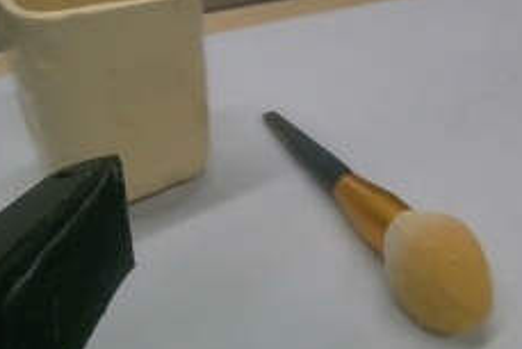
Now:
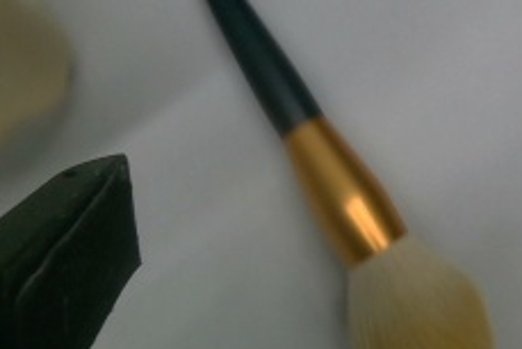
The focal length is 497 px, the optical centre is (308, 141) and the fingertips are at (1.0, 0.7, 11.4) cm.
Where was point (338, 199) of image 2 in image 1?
[366, 202]
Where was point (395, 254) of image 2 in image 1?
[406, 212]
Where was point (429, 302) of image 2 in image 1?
[432, 234]
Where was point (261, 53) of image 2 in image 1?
[315, 154]
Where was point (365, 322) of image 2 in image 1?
[395, 264]
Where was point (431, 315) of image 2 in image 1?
[435, 242]
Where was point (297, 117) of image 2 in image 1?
[338, 174]
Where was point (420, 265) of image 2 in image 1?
[422, 213]
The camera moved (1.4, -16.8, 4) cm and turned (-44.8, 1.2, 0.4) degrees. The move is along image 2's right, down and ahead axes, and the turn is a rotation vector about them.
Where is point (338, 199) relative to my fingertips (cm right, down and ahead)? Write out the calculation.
Match in image 1: (366, 202)
Lens distortion: small
With the camera's turn undone = (366, 202) rotated by (44.8, -1.2, -0.4) degrees = (367, -245)
Parallax in y = -245 − 199 = -444 px
Pixels from centre = -245 − 141 = -386 px
Depth = (focal length × move down − pixels from centre × move ahead) ÷ parallax = (497 × (-16.8) − (-386) × 4) ÷ (-444) = (-8349.6 − (-1544)) ÷ (-444) = -6805.6 ÷ (-444) = 15.3 cm
Right of the camera = (x − centre x) × depth ÷ focal length = (338 − 308) × 15.3 ÷ 497 = 0.9 cm
Down from the camera = (y − centre y) × depth ÷ focal length = (199 − 141) × 15.3 ÷ 497 = 1.8 cm
Offset = (right, down, depth) − fingertips = (0.9, 1.8, 15.3) − (1.0, 0.7, 11.4) = (-0.1, 1.1, 3.9) cm
Would closing now pinch that exact spot? no
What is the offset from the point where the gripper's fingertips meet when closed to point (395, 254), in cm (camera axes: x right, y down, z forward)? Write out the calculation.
Match in image 1: (406, 212)
Lens distortion: small
With the camera's turn undone = (406, 212) rotated by (44.8, -1.2, -0.4) degrees = (415, -229)
Parallax in y = -229 − 254 = -483 px
Pixels from centre = -229 − 141 = -370 px
Depth = (focal length × move down − pixels from centre × move ahead) ÷ parallax = (497 × (-16.8) − (-370) × 4) ÷ (-483) = (-8349.6 − (-1480)) ÷ (-483) = -6869.6 ÷ (-483) = 14.2 cm
Right of the camera = (x − centre x) × depth ÷ focal length = (395 − 308) × 14.2 ÷ 497 = 2.5 cm
Down from the camera = (y − centre y) × depth ÷ focal length = (254 − 141) × 14.2 ÷ 497 = 3.2 cm
Offset = (right, down, depth) − fingertips = (2.5, 3.2, 14.2) − (1.0, 0.7, 11.4) = (1.5, 2.5, 2.8) cm
Would closing now pinch that exact spot? no
